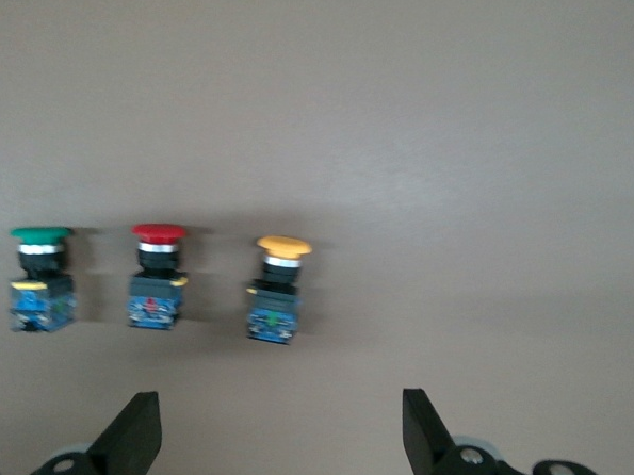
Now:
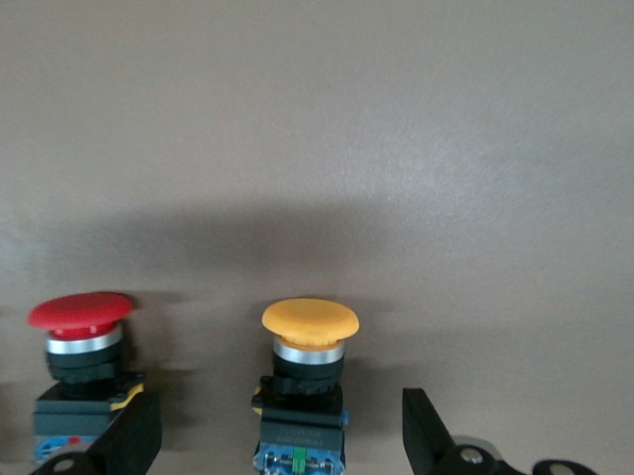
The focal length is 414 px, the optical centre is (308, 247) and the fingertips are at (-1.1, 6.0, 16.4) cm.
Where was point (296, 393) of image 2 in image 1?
[274, 281]
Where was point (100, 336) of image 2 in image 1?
[169, 245]
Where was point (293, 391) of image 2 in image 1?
[272, 280]
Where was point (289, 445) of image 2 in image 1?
[267, 310]
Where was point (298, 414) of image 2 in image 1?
[274, 293]
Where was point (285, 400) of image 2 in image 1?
[267, 285]
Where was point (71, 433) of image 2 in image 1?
[149, 296]
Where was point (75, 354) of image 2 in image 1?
[154, 252]
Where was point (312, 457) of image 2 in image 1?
[279, 318]
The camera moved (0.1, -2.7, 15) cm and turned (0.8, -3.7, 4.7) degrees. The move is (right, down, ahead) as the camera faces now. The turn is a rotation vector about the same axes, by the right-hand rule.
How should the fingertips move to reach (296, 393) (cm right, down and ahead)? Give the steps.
Match in image 1: (274, 281)
Lens distortion: small
Corrected for the turn = (274, 281) rotated by (-0.8, 3.7, -4.7) degrees = (304, 288)
Disparity in y = 288 − 393 = -105 px
Pixels from centre = 288 − 247 = 41 px
Depth = (focal length × move down − pixels from centre × move ahead) ÷ disparity = (414 × (-2.7) − 41 × 15) ÷ (-105) = (-1117.8 − 615) ÷ (-105) = -1732.8 ÷ (-105) = 16.5 cm
Right of the camera = (x − centre x) × depth ÷ focal length = (296 − 308) × 16.5 ÷ 414 = -0.5 cm
Down from the camera = (y − centre y) × depth ÷ focal length = (393 − 247) × 16.5 ÷ 414 = 5.8 cm
From the fingertips = (right, down, depth) − fingertips = (-0.5, 5.8, 16.5) − (-1.1, 6.0, 16.4) = (0.6, -0.2, 0.1) cm
Would closing now pinch that exact spot? yes
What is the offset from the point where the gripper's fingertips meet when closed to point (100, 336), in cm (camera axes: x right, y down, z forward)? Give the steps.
Match in image 1: (169, 245)
Lens distortion: small
Corrected for the turn = (169, 245) rotated by (-0.8, 3.7, -4.7) degrees = (199, 261)
Disparity in x = 199 − 100 = 99 px
Pixels from centre = 199 − 308 = -109 px
Depth = (focal length × move right − pixels from centre × move ahead) ÷ disparity = (414 × 0.1 − (-109) × 15) ÷ 99 = (41.4 − (-1635)) ÷ 99 = 1676.4 ÷ 99 = 16.9 cm
Right of the camera = (x − centre x) × depth ÷ focal length = (100 − 308) × 16.9 ÷ 414 = -8.5 cm
Down from the camera = (y − centre y) × depth ÷ focal length = (336 − 247) × 16.9 ÷ 414 = 3.6 cm
From the fingertips = (right, down, depth) − fingertips = (-8.5, 3.6, 16.9) − (-1.1, 6.0, 16.4) = (-7.4, -2.4, 0.5) cm
Would closing now pinch that exact spot? no
